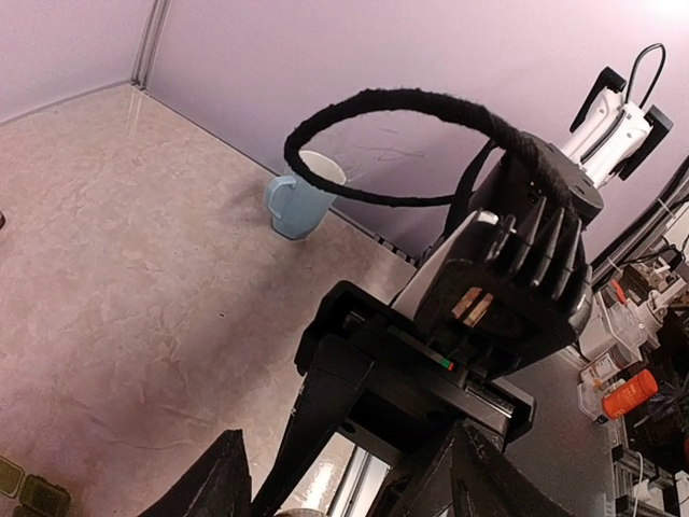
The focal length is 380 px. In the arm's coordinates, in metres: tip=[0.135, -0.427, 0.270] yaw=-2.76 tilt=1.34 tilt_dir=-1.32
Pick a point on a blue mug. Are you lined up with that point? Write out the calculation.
Blue mug: pixel (297, 205)
Where the gripper would land if lowered vertically: (317, 468)
Error right in the picture ≈ 0.024 m (as if seen from straight overhead; perspective puts the point's pixel left of the landing spot)
Error up in the picture ≈ 0.385 m
Picture right, in the arm's axes = (cos(yaw), sin(yaw)) = (cos(-2.76), sin(-2.76)) = (-0.928, -0.372)
Picture up, in the arm's axes = (-sin(yaw), cos(yaw)) = (0.372, -0.928)
Move = error right × picture right + error up × picture up = 0.024 × (-0.928, -0.372) + 0.385 × (0.372, -0.928) = (0.121, -0.366) m
Goal = tip + move = (0.135, -0.427) + (0.121, -0.366) = (0.256, -0.793) m
Distance to move = √(0.121² + (-0.366)²) = 0.385 m
Lined up (within 0.02 m)? 0.385 ≥ 0.02, so no
